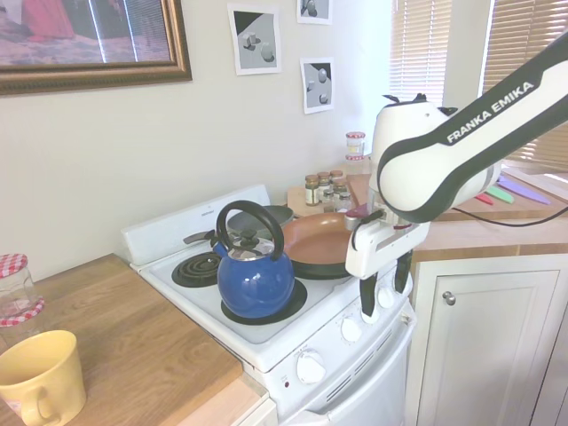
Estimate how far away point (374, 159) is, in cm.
52.3
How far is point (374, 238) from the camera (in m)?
0.52
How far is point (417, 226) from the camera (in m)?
0.60
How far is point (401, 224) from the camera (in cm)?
54.5
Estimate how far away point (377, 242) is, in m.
0.53
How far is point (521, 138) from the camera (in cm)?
31.6
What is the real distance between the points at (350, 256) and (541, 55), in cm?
33.0
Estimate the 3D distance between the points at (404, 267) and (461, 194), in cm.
26.3
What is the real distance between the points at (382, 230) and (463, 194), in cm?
14.6
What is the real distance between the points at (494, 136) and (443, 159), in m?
0.05
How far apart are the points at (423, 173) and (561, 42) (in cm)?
15.3
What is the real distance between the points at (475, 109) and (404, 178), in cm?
9.6
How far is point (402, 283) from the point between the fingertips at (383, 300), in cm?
4.7
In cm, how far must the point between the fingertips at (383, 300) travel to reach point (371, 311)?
4.9
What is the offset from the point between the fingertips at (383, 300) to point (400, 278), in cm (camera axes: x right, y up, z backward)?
3.3, 3.9, -0.8
